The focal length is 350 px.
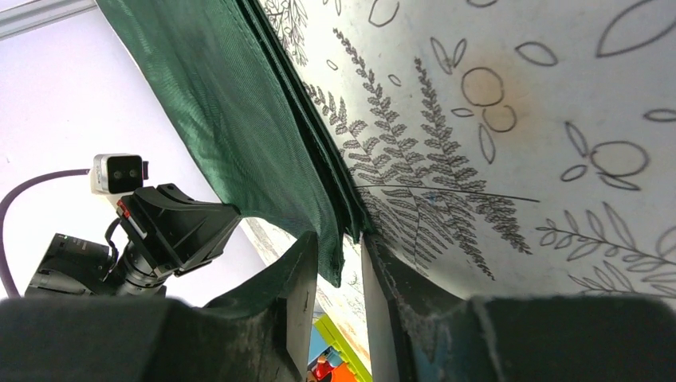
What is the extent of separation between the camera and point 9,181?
62.0cm

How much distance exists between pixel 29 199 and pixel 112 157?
438 millimetres

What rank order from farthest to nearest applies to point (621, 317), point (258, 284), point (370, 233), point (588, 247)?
point (370, 233)
point (258, 284)
point (588, 247)
point (621, 317)

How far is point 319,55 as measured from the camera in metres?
0.102

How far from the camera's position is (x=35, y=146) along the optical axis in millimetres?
631

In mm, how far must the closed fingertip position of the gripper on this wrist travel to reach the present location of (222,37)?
104

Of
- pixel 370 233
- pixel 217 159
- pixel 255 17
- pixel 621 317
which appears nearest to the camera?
pixel 621 317

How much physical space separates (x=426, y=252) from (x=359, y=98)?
56mm

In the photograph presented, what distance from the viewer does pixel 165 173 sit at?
2.411ft

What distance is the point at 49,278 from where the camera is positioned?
346mm

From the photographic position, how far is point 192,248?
34.6 centimetres

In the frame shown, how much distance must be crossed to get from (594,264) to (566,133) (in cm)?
2.7

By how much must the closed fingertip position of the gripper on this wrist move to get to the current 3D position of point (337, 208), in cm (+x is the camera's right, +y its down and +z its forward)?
(-0.1, -1.3, 0.0)

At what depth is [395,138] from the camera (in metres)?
0.094

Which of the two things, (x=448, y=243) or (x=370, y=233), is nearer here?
(x=448, y=243)

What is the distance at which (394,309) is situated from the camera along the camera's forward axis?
0.067 meters

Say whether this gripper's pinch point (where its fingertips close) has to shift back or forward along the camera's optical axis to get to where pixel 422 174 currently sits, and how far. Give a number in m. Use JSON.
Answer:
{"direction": "back", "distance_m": 0.056}

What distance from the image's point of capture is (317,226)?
0.619ft

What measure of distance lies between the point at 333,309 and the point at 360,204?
0.244m

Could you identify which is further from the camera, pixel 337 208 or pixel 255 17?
pixel 337 208

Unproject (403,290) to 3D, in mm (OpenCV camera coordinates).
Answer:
(15, 23, 82)

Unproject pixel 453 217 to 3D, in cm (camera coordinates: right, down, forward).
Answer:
(3.0, 0.6, 9.3)

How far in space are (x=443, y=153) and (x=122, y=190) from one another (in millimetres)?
395

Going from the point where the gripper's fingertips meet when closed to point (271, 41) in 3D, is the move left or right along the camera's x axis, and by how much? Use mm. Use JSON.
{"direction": "left", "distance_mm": 24}

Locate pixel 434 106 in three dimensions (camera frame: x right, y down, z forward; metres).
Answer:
(0.020, -0.019, 0.075)

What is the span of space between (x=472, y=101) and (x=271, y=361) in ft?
0.199

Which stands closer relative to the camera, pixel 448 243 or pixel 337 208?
pixel 448 243
